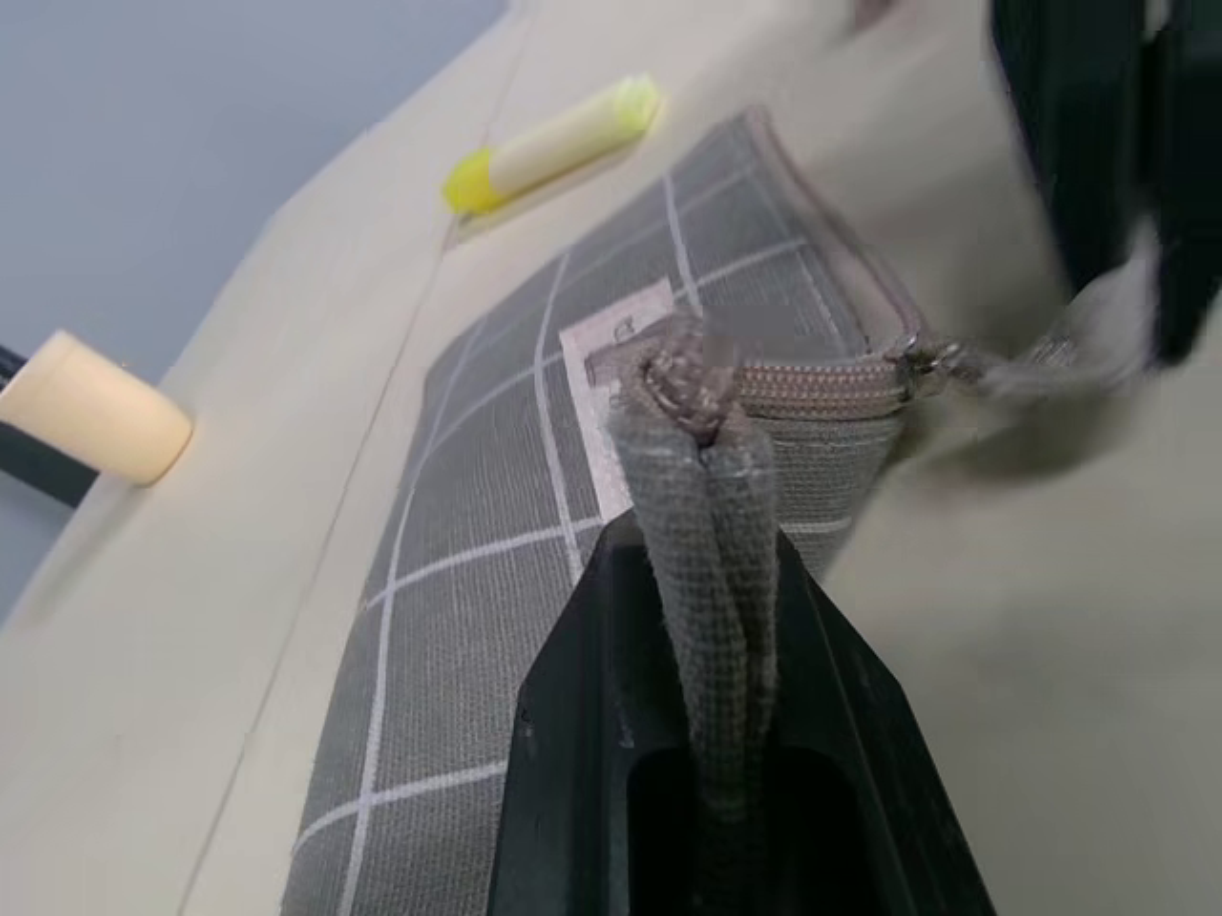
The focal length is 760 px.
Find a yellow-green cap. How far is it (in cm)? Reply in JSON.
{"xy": [468, 191], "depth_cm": 33.9}
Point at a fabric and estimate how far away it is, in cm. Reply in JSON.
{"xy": [489, 535], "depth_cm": 14.6}
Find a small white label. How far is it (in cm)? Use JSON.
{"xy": [596, 344], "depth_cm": 16.3}
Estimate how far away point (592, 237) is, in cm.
22.0
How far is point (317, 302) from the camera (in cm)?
45.7
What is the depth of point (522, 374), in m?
0.175
